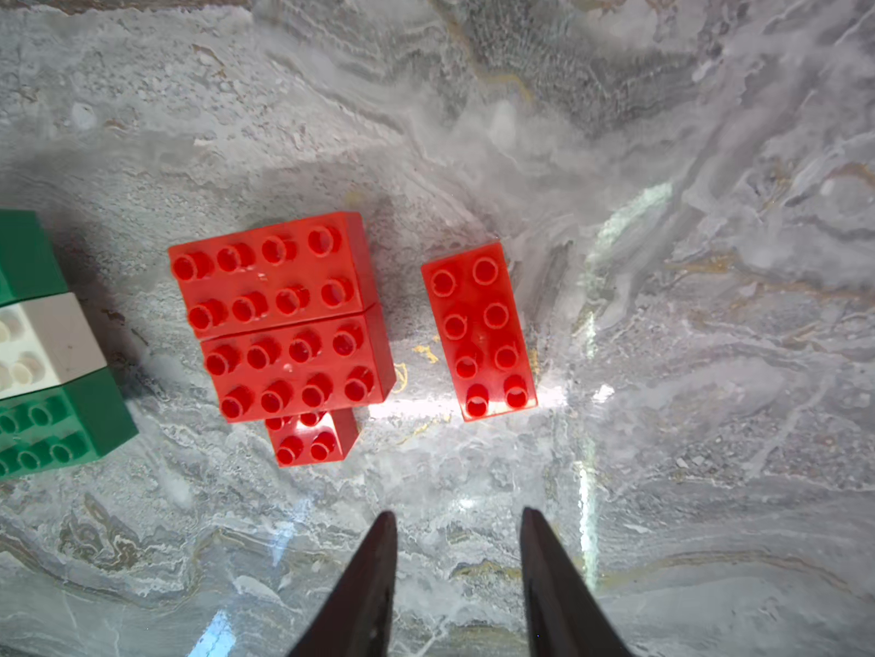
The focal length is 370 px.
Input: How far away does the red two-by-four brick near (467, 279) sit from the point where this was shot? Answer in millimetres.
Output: 139 millimetres
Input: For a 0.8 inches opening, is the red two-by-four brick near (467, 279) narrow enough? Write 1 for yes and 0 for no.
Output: 0
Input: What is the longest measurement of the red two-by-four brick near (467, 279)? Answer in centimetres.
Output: 6.2 centimetres
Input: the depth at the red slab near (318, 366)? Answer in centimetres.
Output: 13.3 centimetres
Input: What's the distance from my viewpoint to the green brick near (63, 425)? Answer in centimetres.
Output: 14.9 centimetres
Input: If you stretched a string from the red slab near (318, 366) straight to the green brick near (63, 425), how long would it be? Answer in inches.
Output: 4.5 inches
